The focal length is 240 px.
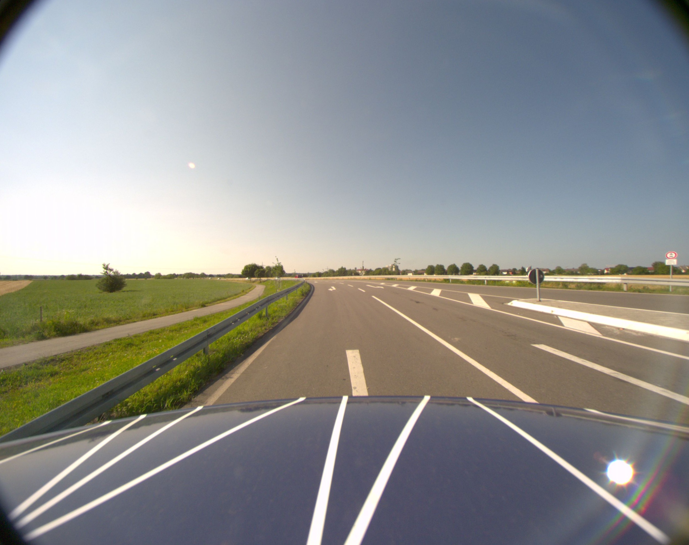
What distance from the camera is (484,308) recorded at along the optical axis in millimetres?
9574

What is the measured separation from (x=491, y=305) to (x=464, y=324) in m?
4.11

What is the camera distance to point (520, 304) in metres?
9.46

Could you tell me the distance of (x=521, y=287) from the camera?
55.3ft

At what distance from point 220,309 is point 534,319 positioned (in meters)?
21.2

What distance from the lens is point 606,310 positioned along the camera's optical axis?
739 cm

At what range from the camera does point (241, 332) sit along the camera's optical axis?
686 centimetres

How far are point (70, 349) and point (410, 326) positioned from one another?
11373mm

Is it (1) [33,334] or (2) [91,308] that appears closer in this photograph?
(1) [33,334]

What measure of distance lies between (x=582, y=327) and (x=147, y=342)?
14.1 m

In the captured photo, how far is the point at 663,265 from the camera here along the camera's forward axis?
755 inches

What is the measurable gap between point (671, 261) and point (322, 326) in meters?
28.9

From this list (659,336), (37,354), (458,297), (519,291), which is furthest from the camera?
(519,291)

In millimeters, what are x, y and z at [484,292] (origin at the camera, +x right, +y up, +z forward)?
(8574, -1076, 14903)

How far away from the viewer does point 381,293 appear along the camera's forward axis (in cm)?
1620

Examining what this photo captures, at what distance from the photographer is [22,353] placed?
311 inches

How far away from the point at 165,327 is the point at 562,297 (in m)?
19.6

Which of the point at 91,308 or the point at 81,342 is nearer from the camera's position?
the point at 81,342

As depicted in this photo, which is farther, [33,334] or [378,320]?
[33,334]

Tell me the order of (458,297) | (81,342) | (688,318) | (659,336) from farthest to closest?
(458,297), (81,342), (688,318), (659,336)

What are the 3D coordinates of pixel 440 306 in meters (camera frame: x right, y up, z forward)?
(3.99, -1.34, 10.23)

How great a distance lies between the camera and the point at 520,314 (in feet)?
26.7

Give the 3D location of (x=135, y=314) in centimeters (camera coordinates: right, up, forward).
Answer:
(-1340, -253, 1540)
